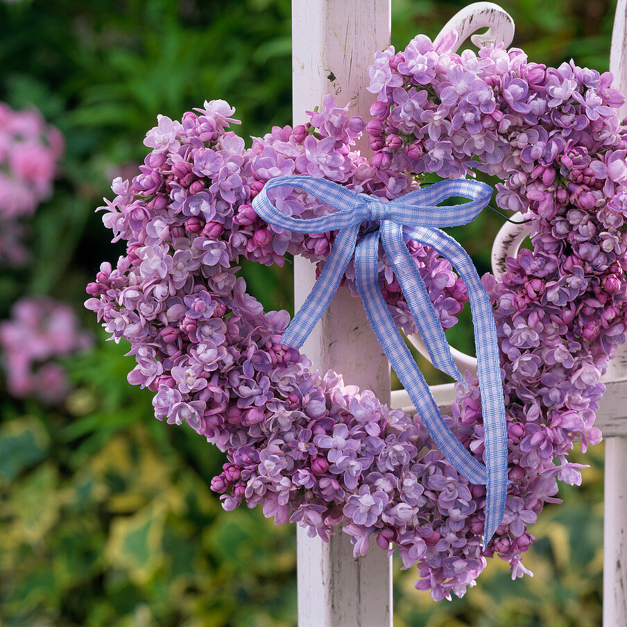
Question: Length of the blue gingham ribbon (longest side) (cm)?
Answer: 21.6 cm

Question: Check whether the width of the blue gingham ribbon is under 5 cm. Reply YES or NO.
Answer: NO

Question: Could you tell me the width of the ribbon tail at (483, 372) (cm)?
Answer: 1.2 cm

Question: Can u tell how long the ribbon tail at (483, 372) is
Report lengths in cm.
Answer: 17.0 cm

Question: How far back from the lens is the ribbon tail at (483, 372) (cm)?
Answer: 65.2 cm

